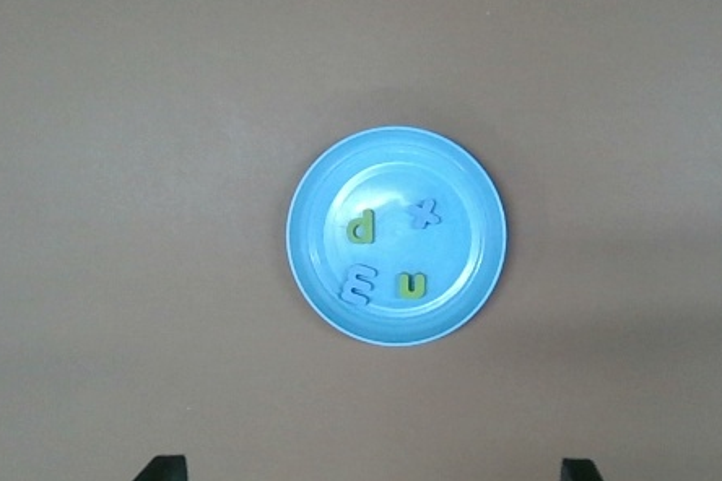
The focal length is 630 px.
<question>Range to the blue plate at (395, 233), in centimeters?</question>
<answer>59.3cm.</answer>
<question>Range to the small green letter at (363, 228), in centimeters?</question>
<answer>59.1cm.</answer>
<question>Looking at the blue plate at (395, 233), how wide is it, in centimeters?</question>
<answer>20.0cm.</answer>
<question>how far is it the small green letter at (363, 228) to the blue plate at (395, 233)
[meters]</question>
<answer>0.031m.</answer>
